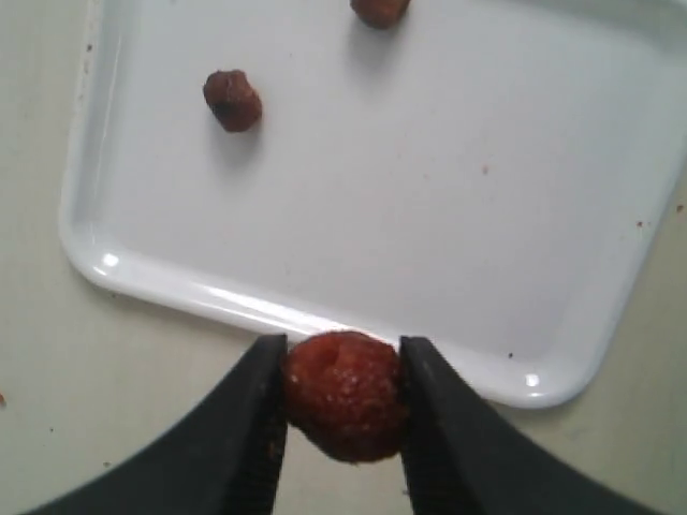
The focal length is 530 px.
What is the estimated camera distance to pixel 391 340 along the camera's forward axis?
255 millimetres

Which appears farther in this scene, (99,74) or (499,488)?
(99,74)

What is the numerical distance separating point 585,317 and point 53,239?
0.256 meters

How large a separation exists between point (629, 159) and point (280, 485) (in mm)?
231

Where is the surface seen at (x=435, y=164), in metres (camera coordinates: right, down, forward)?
(0.042, -0.031, 0.236)

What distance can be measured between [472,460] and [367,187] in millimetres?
178

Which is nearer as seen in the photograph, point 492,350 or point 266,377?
point 266,377

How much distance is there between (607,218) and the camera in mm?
235

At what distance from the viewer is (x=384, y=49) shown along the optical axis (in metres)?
0.229

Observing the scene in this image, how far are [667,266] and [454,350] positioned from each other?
0.331ft

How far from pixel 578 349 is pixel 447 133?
0.384ft

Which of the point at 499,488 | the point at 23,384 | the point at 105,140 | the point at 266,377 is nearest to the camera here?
the point at 499,488

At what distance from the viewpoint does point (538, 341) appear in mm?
249

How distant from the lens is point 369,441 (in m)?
0.099

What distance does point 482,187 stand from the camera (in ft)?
0.776

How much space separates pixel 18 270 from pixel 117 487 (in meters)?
0.247

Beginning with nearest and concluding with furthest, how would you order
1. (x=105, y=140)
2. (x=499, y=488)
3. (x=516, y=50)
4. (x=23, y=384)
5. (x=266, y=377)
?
(x=499, y=488), (x=266, y=377), (x=516, y=50), (x=105, y=140), (x=23, y=384)

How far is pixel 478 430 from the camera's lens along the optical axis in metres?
0.079

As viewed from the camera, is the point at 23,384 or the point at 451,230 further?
the point at 23,384

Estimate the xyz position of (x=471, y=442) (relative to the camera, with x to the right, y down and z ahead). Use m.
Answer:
(0.018, 0.030, 0.076)

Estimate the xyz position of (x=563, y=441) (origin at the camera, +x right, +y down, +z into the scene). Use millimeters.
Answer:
(107, 101, 258)

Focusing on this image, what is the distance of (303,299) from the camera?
255mm

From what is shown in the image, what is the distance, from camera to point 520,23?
222 millimetres
